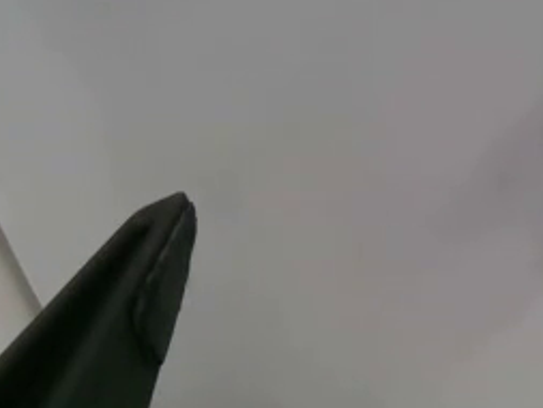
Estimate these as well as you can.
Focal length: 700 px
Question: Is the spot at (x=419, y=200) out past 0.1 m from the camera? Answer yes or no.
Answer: yes

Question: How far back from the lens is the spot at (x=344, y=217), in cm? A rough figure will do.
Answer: Approximately 33 cm.

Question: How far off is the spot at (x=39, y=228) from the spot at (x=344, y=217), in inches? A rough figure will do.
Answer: Straight line: 8 in.

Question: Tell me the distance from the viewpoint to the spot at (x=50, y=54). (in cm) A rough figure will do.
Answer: Its depth is about 35 cm.

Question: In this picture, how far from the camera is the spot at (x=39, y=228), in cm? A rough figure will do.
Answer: It's 45 cm away.

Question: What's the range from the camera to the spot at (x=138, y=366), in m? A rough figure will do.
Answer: Roughly 0.10 m from the viewpoint.

